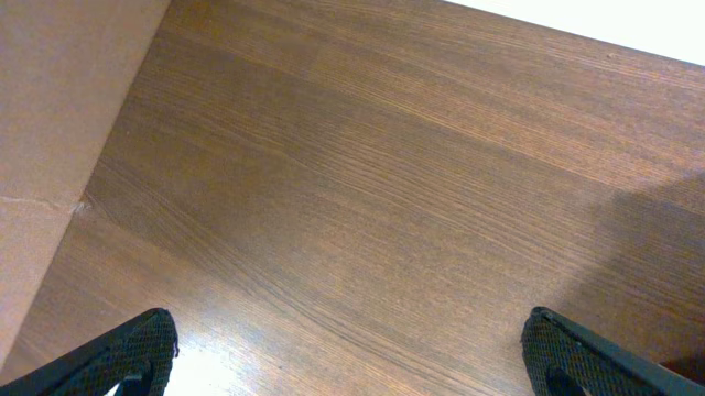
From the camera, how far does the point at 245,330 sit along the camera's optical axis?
0.430 meters

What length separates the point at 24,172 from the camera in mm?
437

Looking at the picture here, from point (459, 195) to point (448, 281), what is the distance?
95mm

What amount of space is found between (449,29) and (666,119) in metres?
0.249

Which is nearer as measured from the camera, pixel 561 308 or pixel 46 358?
pixel 561 308

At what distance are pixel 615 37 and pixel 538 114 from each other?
115 mm

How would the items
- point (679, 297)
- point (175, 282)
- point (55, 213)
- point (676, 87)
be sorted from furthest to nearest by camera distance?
point (55, 213)
point (175, 282)
point (676, 87)
point (679, 297)

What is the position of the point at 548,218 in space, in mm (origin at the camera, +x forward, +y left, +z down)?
(377, -206, 20)

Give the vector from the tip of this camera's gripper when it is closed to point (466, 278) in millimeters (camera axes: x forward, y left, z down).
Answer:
(291, -123, 52)

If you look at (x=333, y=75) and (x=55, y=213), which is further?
(x=55, y=213)

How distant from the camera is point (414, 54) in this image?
43.1cm

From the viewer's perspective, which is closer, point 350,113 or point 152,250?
point 350,113

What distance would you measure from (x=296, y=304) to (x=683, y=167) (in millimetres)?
433

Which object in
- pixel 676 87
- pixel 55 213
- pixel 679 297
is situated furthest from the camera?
pixel 55 213

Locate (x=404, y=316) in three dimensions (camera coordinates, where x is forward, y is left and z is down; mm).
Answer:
(394, -57, 129)

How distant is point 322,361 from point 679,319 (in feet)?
1.187

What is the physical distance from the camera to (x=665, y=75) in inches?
14.62

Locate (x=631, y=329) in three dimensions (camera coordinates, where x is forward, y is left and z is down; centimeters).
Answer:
(34.8, -27.4, 12.8)

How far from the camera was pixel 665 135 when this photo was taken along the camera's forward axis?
364mm

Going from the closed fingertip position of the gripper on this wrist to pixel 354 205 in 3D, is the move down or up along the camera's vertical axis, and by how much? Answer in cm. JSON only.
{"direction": "up", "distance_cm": 2.7}

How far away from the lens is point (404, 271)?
15.75 inches

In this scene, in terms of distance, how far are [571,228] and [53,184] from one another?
25.05 inches

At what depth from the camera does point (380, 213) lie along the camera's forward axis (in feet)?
1.359

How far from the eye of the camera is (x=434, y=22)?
0.431 metres

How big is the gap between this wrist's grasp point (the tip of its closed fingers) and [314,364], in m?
0.351

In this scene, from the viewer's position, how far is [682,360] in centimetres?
33.7

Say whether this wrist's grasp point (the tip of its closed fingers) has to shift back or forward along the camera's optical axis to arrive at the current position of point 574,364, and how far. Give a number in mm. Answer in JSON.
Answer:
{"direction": "back", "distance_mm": 21}
